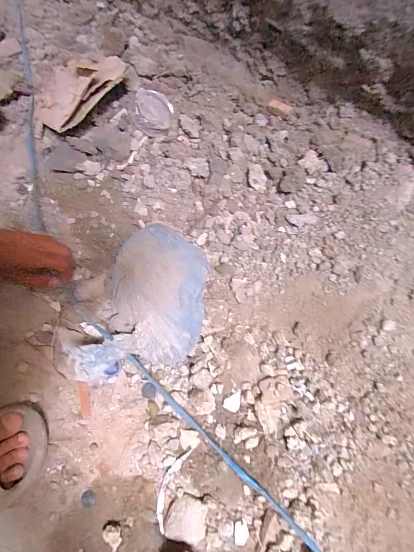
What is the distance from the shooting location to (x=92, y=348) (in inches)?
18.28

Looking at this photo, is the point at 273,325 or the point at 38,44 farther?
the point at 38,44

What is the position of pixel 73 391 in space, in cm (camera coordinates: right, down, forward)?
(-22.4, 19.4, 51.1)

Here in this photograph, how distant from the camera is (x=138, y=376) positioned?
1.666 feet

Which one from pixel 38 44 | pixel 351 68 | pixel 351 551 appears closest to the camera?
pixel 351 551

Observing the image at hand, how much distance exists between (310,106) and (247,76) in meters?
0.150

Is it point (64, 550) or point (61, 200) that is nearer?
point (64, 550)

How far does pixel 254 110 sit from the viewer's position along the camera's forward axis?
0.674 metres

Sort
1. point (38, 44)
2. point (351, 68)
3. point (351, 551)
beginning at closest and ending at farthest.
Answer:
point (351, 551)
point (351, 68)
point (38, 44)

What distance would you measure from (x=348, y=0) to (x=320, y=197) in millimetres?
279

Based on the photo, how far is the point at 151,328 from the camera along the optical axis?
47.3 centimetres

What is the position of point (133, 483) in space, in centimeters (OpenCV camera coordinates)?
(-11.4, 32.2, 47.1)

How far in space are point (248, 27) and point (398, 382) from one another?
2.277 feet

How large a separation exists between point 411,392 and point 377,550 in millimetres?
226

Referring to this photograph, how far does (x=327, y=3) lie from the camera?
462 mm

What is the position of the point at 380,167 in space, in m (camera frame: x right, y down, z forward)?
(0.316, -0.199, 0.555)

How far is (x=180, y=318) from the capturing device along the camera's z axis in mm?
443

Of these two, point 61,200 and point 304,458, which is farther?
point 61,200

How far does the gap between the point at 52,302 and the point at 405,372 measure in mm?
599

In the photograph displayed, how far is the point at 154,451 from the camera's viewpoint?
1.576ft

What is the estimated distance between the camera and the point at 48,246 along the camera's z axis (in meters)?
0.460

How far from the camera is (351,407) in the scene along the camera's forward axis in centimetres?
48.5

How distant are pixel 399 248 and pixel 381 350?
0.179 m
